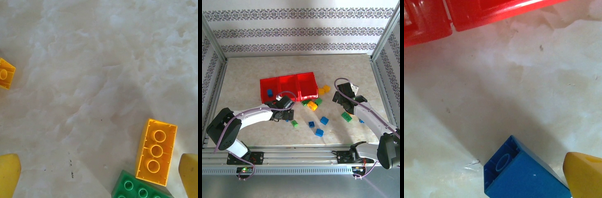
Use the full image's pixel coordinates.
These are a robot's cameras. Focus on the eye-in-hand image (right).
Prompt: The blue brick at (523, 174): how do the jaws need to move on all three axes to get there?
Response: right 2.2 centimetres, down 0.3 centimetres and back 0.8 centimetres

